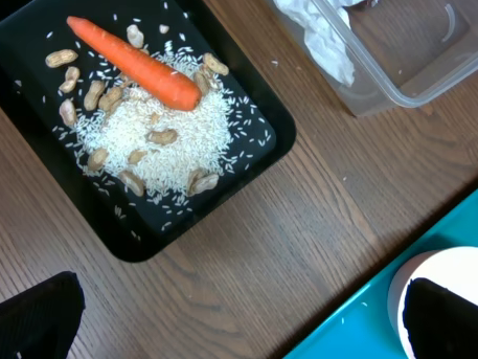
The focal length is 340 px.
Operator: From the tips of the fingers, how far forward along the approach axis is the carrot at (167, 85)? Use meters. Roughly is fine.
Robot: 0.22 meters more.
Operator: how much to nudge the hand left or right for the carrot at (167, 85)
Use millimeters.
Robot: I'd say 65 millimeters to the left.
